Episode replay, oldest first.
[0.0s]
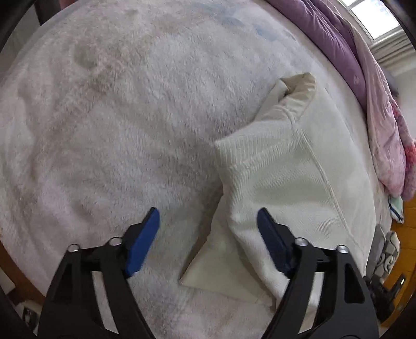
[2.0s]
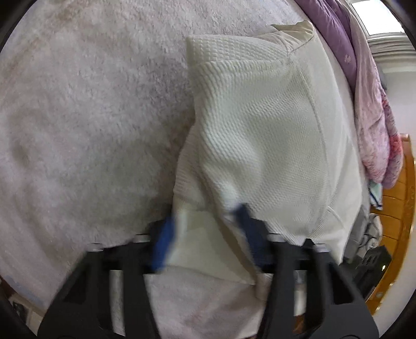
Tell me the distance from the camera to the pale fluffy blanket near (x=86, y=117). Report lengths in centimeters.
The camera is 9.0 cm from the pale fluffy blanket near (x=86, y=117).
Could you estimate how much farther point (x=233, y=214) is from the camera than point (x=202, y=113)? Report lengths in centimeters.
It's 2.2 cm deeper.
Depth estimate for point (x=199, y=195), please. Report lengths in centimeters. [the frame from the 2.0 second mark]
About 10.7 cm.
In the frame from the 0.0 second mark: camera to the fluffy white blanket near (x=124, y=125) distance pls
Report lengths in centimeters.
Around 15.9 cm.
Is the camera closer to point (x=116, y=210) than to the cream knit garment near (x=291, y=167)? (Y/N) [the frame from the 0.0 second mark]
Y
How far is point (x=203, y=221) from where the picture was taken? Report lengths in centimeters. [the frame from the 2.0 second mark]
It's about 12.3 cm away.
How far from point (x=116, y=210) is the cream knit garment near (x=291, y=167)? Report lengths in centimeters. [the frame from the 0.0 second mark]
About 20.2 cm.
